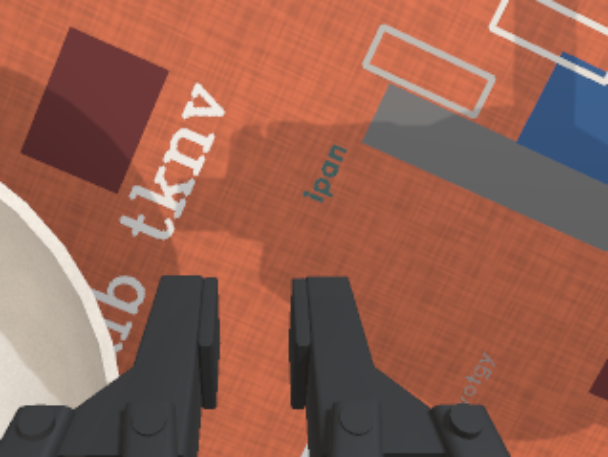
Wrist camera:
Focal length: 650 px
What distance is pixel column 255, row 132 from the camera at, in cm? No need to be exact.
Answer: 17 cm
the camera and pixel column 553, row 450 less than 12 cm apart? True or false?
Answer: False
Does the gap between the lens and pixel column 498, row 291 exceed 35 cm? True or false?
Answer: False
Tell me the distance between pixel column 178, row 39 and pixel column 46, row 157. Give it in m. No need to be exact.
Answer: 0.05 m
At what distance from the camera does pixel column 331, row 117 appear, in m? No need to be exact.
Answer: 0.17 m
